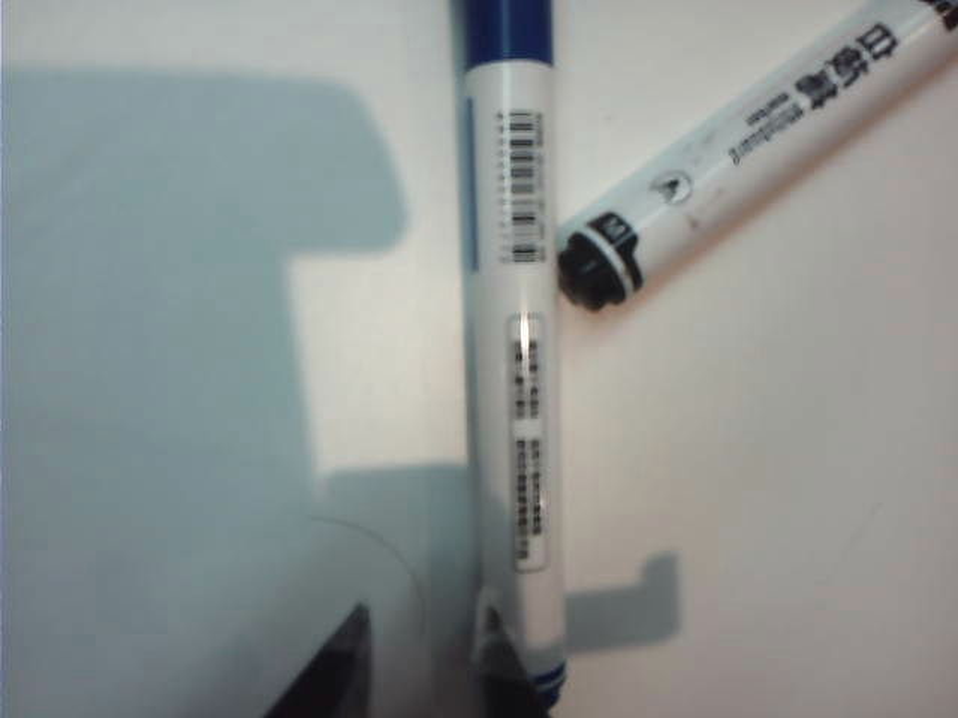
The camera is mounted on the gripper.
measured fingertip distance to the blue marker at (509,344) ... 2 inches
